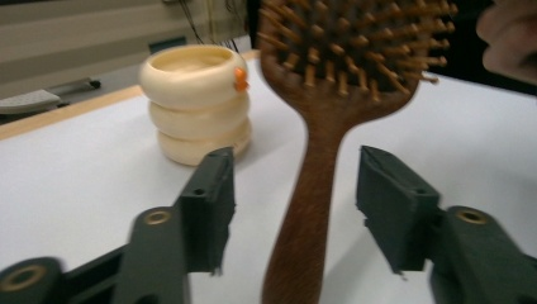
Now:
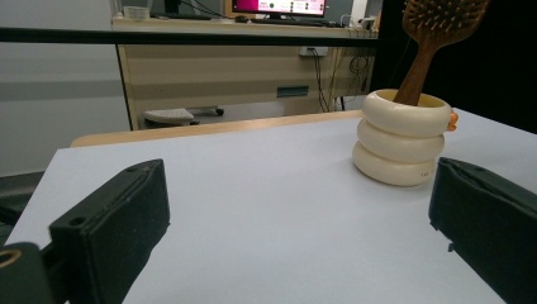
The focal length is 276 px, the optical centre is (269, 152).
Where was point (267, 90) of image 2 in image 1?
[137, 49]
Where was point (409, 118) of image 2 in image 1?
[181, 89]
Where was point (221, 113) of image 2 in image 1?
[97, 85]
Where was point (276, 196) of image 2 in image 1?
[37, 230]
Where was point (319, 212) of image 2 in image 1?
[92, 236]
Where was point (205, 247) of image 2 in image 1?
out of view
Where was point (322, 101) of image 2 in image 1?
hidden
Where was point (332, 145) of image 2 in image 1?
[149, 124]
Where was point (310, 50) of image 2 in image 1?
out of view
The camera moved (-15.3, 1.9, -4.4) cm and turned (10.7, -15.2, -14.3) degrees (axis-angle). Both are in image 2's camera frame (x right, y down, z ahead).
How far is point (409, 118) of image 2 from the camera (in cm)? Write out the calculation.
In image 1: (181, 89)
Lens distortion: small
Without the rotation = (181, 89) rotated by (-10.7, 15.2, 14.3) degrees = (268, 133)
Shift in x = 268 - 409 = -141 px
Pixels from centre = 268 - 269 = -1 px
Depth = (focal length * move right - pixels from centre * move ahead) / shift = (276 * (-15.3) - (-1) * (-4.4)) / (-141) = (-4222.8 - 4.4) / (-141) = -4227.2 / (-141) = 30.0 cm
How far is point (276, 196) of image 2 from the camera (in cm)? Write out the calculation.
In image 1: (37, 230)
Lens distortion: small
Without the rotation = (37, 230) rotated by (-10.7, 15.2, 14.3) degrees = (118, 224)
Shift in x = 118 - 276 = -158 px
Pixels from centre = 118 - 269 = -151 px
Depth = (focal length * move right - pixels from centre * move ahead) / shift = (276 * (-15.3) - (-151) * (-4.4)) / (-158) = (-4222.8 - 664.4) / (-158) = -4887.2 / (-158) = 30.9 cm
